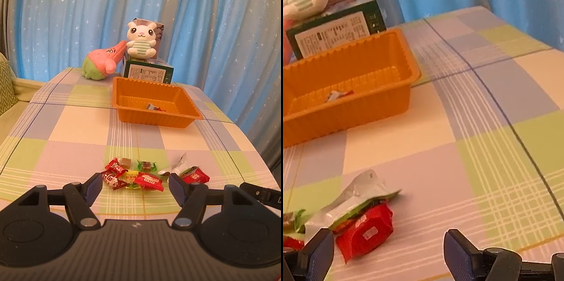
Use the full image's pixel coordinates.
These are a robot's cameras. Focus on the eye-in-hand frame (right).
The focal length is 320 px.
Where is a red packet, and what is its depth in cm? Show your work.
Pixel: (366, 236)
Opposite edges: (341, 252), (392, 213)
Apparent size = sqrt((392 - 341)^2 + (252 - 213)^2) = 64 px
Actual size: about 6.1 cm
Depth = focal length * actual size / apparent size = 320 * 6.1 / 64 = 30.5 cm
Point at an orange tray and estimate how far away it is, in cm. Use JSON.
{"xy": [287, 131], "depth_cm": 45.7}
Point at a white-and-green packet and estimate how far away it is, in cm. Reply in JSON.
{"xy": [354, 202], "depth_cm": 32.5}
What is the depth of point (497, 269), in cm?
8.2
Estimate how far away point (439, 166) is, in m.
0.360
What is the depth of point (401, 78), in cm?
53.9
